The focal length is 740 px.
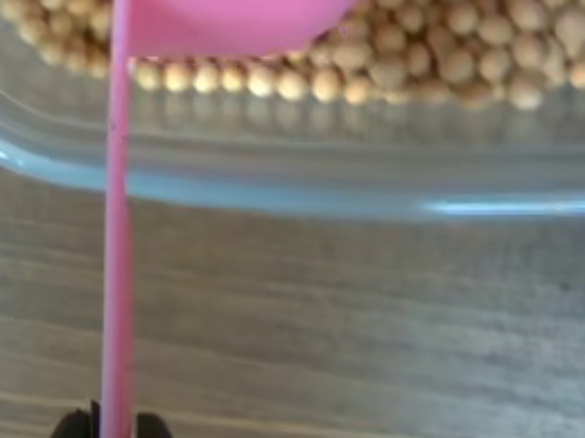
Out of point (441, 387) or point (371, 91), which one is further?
point (441, 387)

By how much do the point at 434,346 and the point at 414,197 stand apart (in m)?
0.108

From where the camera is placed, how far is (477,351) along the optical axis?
23.0 centimetres

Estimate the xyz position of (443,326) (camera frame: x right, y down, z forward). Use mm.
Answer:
(41, 30, 226)

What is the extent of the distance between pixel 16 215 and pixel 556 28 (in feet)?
0.467

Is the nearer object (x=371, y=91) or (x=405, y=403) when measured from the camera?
(x=371, y=91)

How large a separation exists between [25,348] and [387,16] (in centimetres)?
14.6

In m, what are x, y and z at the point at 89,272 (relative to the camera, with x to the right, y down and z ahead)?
(-0.060, 0.016, 0.212)

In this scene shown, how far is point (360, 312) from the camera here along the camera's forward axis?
22.3cm

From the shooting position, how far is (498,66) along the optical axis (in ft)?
0.502

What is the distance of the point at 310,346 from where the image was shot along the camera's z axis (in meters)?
0.226

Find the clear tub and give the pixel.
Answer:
(303, 181)

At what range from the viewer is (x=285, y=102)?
0.153m

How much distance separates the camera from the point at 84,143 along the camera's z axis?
12.5cm

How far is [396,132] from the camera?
0.495 ft

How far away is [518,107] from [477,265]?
0.073m

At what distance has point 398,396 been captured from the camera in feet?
0.772

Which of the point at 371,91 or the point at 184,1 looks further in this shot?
the point at 371,91
